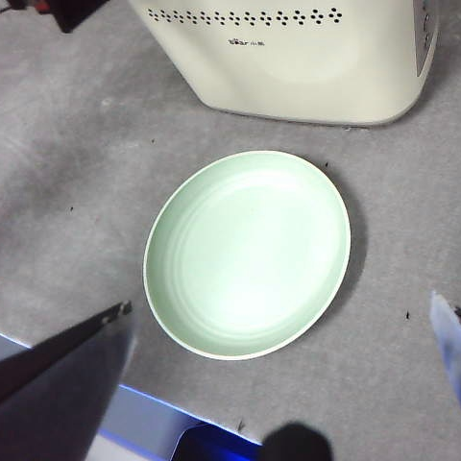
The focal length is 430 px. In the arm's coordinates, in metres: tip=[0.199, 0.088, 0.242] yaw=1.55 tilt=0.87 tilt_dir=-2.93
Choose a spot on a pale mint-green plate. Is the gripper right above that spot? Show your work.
Pale mint-green plate: at (249, 252)
Going straight down, the gripper lands at: (365, 396)
Error right in the image ≈ -0.099 m
Error up in the image ≈ 0.129 m
Image right, in the arm's axes = (cos(yaw), sin(yaw)) = (cos(1.55), sin(1.55)) = (0.021, 1.000)
Image up, in the arm's axes = (-sin(yaw), cos(yaw)) = (-1.000, 0.021)
Move = error right · image right + error up · image up = -0.099 · (0.021, 1.000) + 0.129 · (-1.000, 0.021) = (-0.131, -0.096) m
Target = tip + move = (0.199, 0.088) + (-0.131, -0.096) = (0.068, -0.008) m
Length of the move = √((-0.131)² + (-0.096)²) = 0.162 m
Lined up (within 0.02 m)? 0.162 ≥ 0.02, so no
